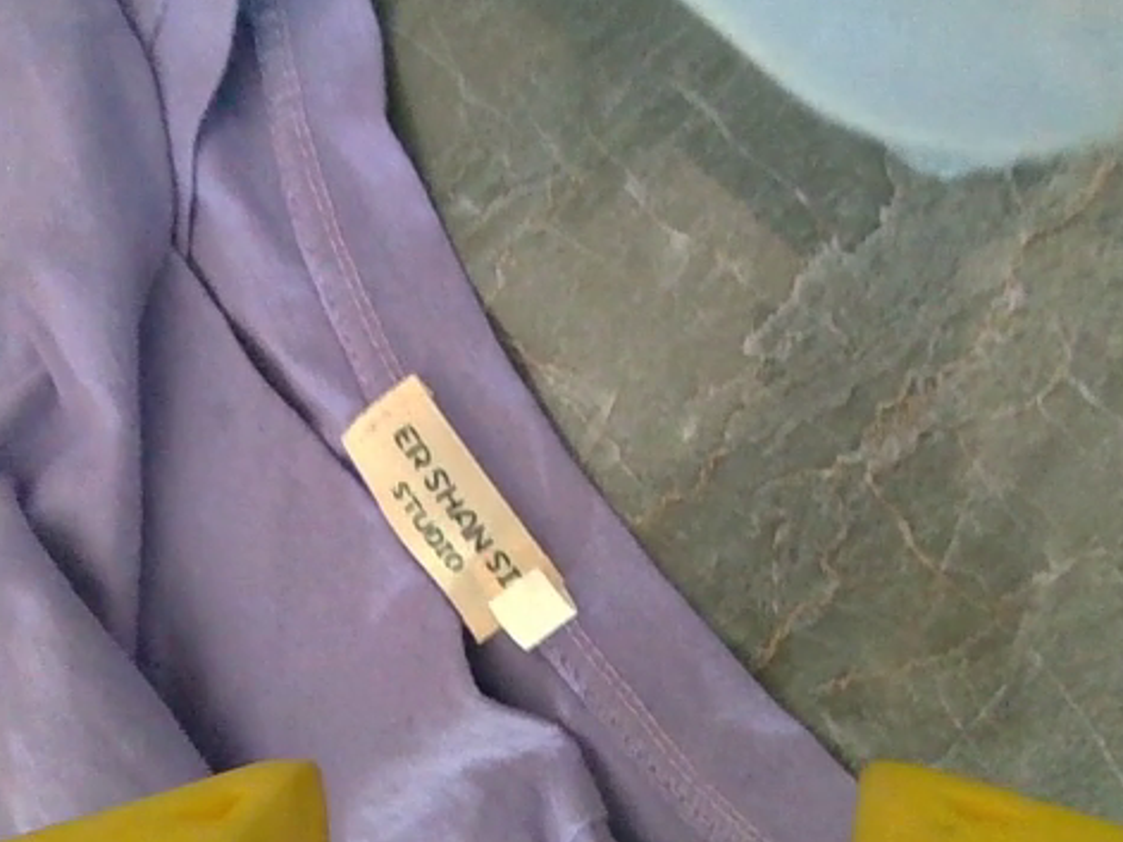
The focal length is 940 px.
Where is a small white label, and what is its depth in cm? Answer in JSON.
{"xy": [449, 511], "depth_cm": 14.3}
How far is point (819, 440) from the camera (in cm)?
13.4
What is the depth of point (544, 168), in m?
0.140
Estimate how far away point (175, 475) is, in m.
0.155
